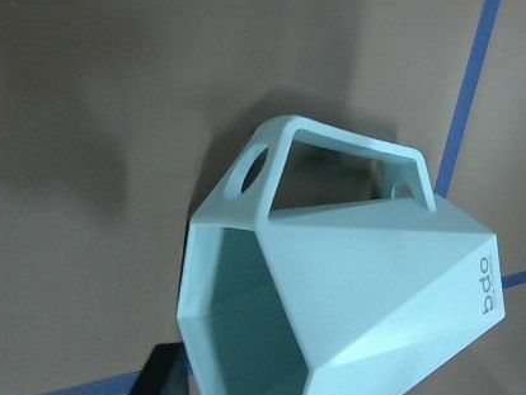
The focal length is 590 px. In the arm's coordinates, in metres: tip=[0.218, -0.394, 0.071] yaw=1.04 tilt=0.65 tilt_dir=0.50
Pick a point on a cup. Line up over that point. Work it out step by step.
Cup: pixel (341, 318)
Where the gripper would land: (347, 335)
Gap right in the picture ≈ 0.001 m
Gap up in the picture ≈ 0.002 m
Picture right, in the arm's axes = (cos(yaw), sin(yaw)) = (cos(1.04), sin(1.04)) = (0.506, 0.862)
Picture up, in the arm's axes = (-sin(yaw), cos(yaw)) = (-0.862, 0.506)
Move = gap right × picture right + gap up × picture up = 0.001 × (0.506, 0.862) + 0.002 × (-0.862, 0.506) = (-0.001, 0.002) m
Goal = tip + move = (0.218, -0.394) + (-0.001, 0.002) = (0.217, -0.392) m
Length of the move = √((-0.001)² + 0.002²) = 0.002 m
Lined up before the move (within 0.02 m)? 0.002 < 0.02, so yes
